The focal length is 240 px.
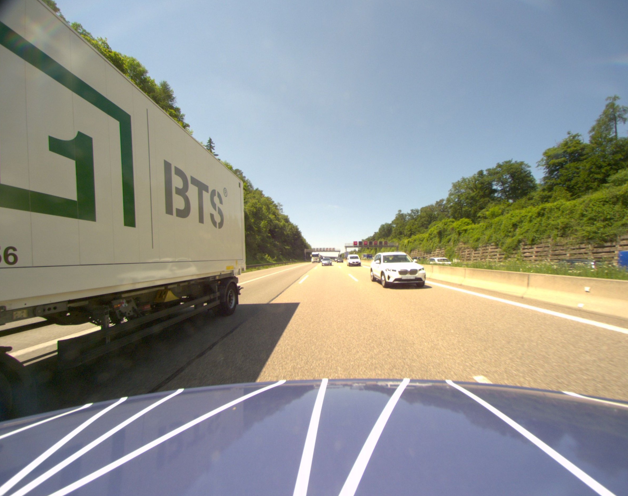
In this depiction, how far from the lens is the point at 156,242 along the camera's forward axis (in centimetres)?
390

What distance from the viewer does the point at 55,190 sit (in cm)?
253

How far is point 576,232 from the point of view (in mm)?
27689

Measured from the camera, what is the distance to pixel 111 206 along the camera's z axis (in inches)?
123

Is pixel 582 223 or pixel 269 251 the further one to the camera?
pixel 269 251

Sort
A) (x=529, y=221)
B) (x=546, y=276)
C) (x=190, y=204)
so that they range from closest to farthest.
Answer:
(x=190, y=204) → (x=546, y=276) → (x=529, y=221)

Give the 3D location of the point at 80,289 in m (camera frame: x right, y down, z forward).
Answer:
(-2.48, 0.45, 2.68)

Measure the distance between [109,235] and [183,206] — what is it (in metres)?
1.68

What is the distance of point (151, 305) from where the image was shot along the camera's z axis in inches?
178

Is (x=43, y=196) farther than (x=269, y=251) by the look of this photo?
No

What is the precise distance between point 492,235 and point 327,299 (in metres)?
46.1

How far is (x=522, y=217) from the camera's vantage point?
3632 cm

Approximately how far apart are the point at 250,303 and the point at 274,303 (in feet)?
3.08

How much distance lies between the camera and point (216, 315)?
6331 mm

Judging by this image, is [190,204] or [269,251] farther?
[269,251]

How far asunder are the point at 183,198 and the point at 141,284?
1808 mm

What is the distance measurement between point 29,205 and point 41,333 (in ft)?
3.88

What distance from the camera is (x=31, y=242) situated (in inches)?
90.9

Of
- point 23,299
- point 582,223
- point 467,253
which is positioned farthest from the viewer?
point 467,253

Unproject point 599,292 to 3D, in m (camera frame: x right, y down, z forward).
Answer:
(6.68, 1.05, 5.25)

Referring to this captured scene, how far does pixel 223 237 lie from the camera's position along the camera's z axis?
6331 millimetres

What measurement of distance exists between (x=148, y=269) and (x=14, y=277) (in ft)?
4.84

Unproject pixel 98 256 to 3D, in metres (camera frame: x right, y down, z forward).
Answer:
(-2.48, 0.11, 2.91)
